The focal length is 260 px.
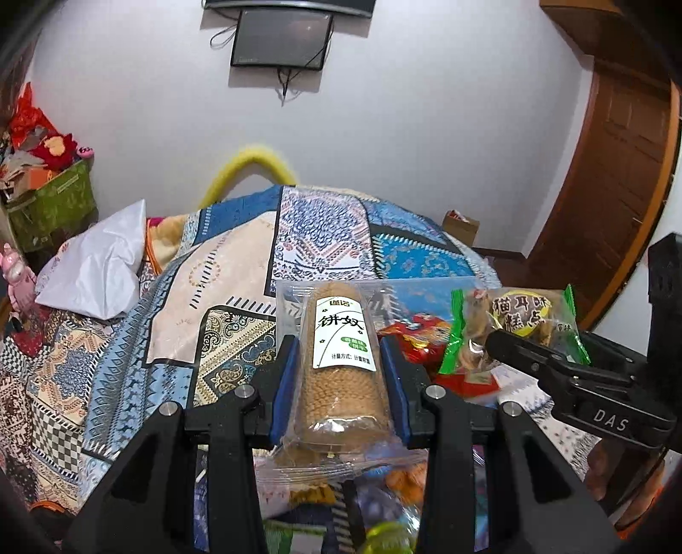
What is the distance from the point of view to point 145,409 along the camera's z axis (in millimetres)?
200

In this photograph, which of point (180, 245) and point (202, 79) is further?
point (202, 79)

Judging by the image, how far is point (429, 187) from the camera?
139.1cm

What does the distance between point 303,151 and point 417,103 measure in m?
0.624

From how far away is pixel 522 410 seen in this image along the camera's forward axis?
0.197 feet

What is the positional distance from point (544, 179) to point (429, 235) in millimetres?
1761

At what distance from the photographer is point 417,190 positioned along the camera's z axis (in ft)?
4.580

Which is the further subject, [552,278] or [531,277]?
[531,277]

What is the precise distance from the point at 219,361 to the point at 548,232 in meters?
2.277

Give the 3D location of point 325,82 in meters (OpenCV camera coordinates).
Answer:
(-0.075, -0.863, 0.942)

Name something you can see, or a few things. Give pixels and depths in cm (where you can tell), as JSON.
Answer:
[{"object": "clear-wrapped biscuit roll", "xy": [342, 362]}, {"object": "patchwork quilt", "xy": [238, 272], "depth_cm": 35.4}, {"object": "red snack packet", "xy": [420, 338], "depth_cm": 25.0}, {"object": "white bag", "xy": [102, 269]}]

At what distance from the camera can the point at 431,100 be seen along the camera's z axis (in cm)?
105.6

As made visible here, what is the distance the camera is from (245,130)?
101.5 centimetres

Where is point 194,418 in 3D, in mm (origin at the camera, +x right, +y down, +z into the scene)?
(-44, 43, 61)

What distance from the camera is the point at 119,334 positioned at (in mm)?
279

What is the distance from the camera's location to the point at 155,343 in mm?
260

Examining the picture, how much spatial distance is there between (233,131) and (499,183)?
160.4 centimetres

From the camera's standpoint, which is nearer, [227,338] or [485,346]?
[485,346]
